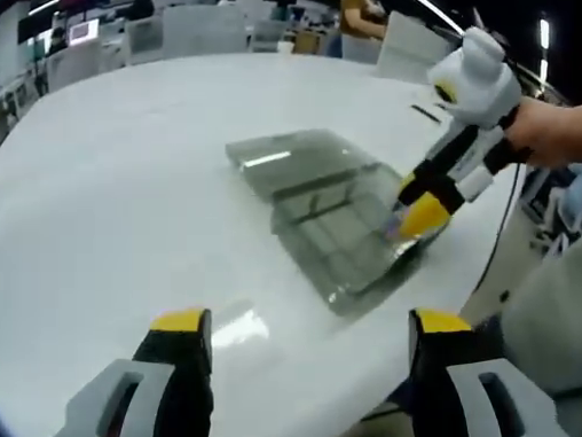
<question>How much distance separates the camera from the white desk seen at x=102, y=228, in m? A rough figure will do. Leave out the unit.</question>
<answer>0.21</answer>
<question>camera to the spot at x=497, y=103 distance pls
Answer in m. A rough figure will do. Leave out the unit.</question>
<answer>0.12</answer>
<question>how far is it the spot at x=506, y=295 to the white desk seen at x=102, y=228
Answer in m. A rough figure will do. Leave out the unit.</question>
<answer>1.91</answer>
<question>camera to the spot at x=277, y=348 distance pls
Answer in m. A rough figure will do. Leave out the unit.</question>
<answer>0.17</answer>
